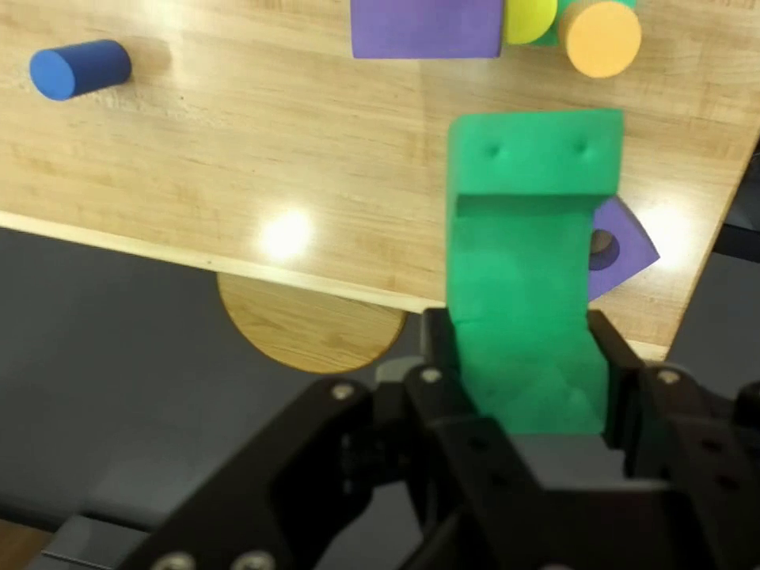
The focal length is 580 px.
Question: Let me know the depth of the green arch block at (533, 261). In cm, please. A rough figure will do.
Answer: 15 cm

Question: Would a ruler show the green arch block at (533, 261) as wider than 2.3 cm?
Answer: yes

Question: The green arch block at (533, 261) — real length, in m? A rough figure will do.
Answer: 0.08 m

